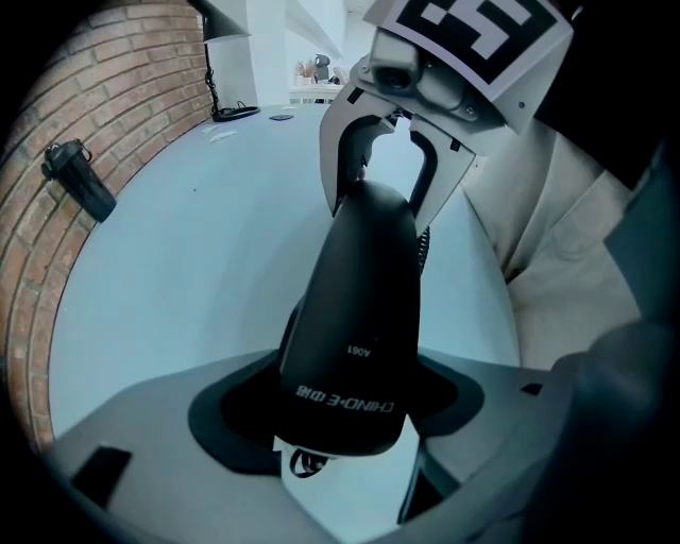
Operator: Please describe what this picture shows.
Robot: A fisheye view shows a black telephone handset with printed lettering held near gripper jaws above a pale tabletop, with a second gripper bearing a black-and-white marker and a brick wall also visible.
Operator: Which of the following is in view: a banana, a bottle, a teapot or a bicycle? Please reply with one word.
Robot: Bottle
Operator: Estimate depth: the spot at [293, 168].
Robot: Its depth is about 19.6 cm.
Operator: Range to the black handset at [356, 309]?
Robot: About 9.3 cm.
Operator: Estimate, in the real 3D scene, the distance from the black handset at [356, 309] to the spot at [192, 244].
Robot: About 17.2 cm.
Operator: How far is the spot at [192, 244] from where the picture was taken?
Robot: Its depth is about 13.1 cm.
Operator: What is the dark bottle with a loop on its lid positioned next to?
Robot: A brick wall
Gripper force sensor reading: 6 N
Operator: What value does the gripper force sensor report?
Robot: 6 N
